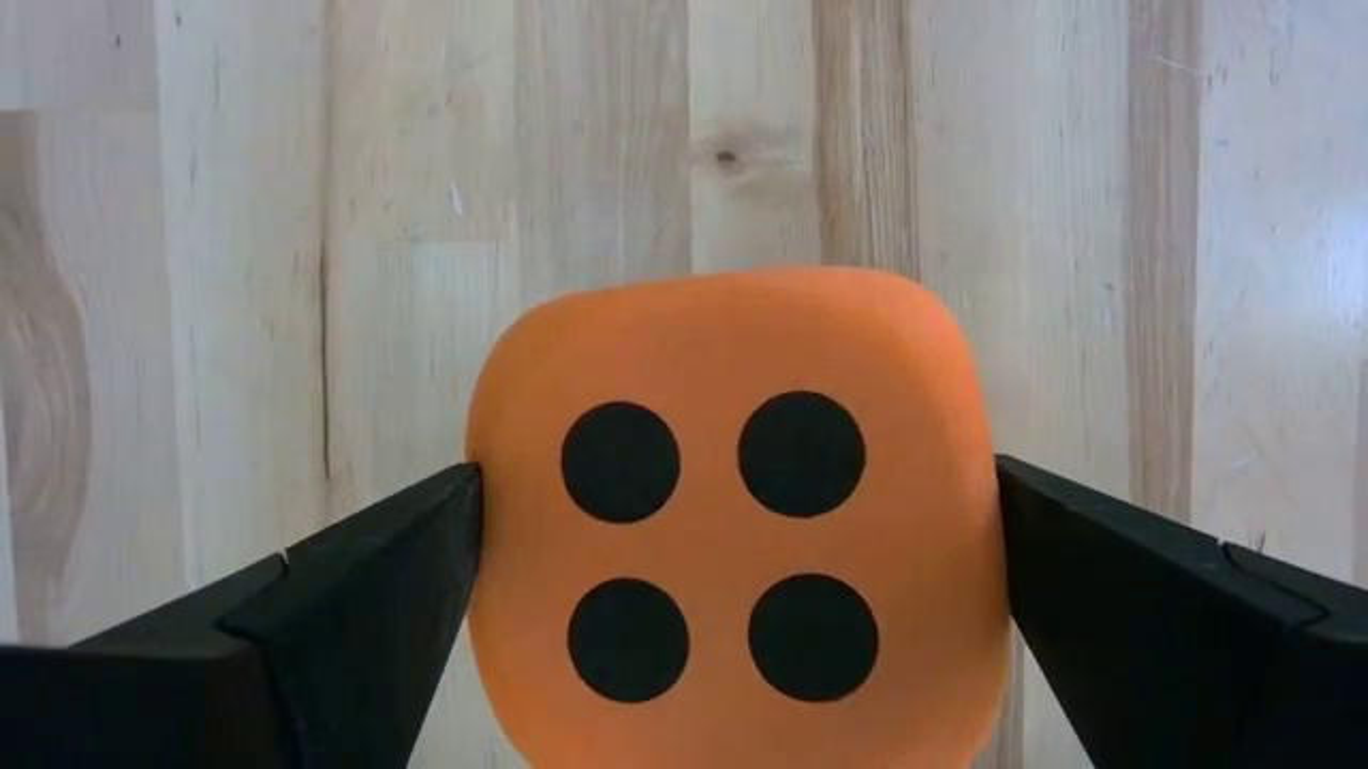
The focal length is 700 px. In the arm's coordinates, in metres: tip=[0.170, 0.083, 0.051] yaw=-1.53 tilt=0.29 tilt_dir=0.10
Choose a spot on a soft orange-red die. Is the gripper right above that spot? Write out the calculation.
Soft orange-red die: pixel (738, 605)
Where the gripper would land: (747, 498)
Gap right in the image: about -0.002 m
Gap up in the image: about -0.010 m
Image right, in the arm's axes = (cos(yaw), sin(yaw)) = (cos(-1.53), sin(-1.53)) = (0.041, -0.999)
Image up, in the arm's axes = (-sin(yaw), cos(yaw)) = (0.999, 0.041)
Move = gap right * image right + gap up * image up = -0.002 * (0.041, -0.999) + (-0.010) * (0.999, 0.041) = (-0.010, 0.002) m
Goal = tip + move = (0.170, 0.083) + (-0.010, 0.002) = (0.160, 0.085) m
Length of the move = sqrt((-0.010)^2 + 0.002^2) = 0.010 m
Lined up (within 0.02 m)? 0.010 < 0.02, so yes
